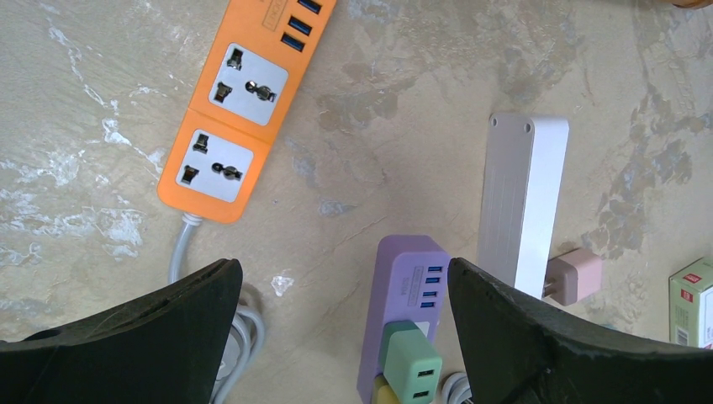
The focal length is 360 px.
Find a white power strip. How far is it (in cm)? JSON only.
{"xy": [525, 138], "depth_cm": 24.9}
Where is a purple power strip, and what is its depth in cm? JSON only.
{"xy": [412, 260], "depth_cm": 26.5}
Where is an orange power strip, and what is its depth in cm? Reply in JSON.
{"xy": [271, 29], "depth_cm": 19.1}
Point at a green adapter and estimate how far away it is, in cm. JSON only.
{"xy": [409, 358], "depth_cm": 23.9}
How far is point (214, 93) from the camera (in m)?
0.192
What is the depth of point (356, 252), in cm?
28.5
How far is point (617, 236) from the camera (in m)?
0.372
